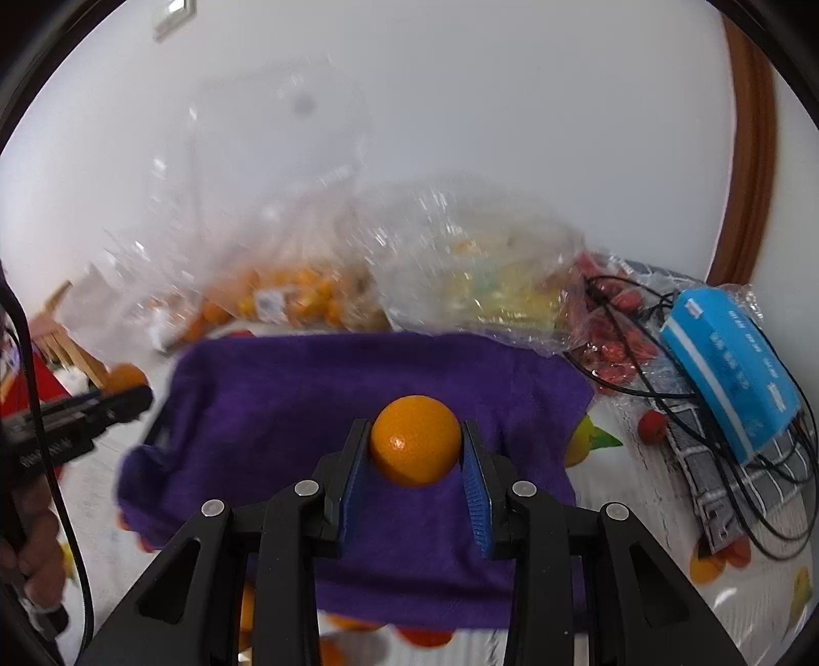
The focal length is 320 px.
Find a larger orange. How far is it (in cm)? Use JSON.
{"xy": [416, 433], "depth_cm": 10.4}
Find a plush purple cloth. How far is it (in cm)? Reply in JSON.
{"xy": [251, 412], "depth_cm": 25.9}
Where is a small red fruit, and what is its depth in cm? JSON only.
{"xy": [652, 426], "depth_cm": 18.8}
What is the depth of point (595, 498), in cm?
17.4
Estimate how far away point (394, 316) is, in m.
0.29
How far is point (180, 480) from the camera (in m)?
0.20
